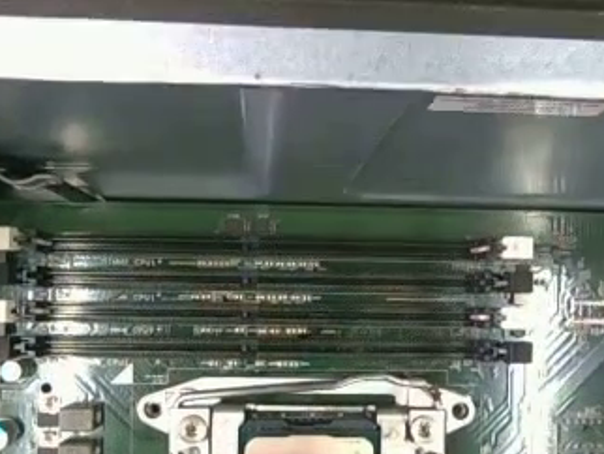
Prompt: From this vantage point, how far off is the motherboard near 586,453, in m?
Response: 0.231 meters

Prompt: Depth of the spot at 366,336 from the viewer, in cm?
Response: 22.8 centimeters

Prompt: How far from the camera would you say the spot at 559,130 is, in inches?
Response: 5.7 inches

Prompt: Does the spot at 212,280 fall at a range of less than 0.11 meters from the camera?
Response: No

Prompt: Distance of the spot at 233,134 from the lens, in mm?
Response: 159 millimeters

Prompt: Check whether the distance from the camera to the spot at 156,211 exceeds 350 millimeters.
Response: No

